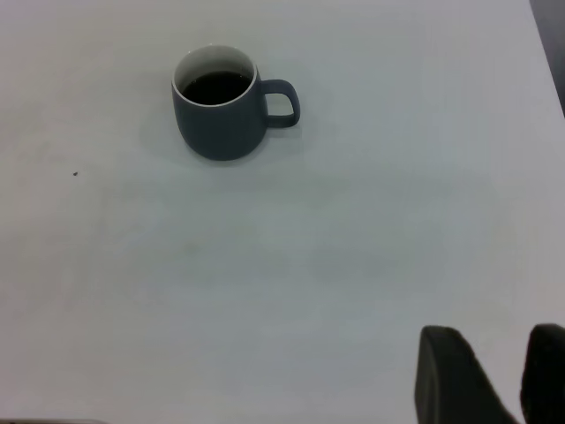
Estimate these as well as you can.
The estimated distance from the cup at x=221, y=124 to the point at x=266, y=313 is 0.184 metres.
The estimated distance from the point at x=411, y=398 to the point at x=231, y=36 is 0.468 metres.
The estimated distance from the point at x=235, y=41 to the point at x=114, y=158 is 0.215 metres.
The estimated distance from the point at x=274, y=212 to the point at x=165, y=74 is 0.231 metres.
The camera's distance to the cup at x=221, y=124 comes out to 0.516 metres.
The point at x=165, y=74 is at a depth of 0.642 metres.
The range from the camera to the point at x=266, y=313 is 0.491 metres.
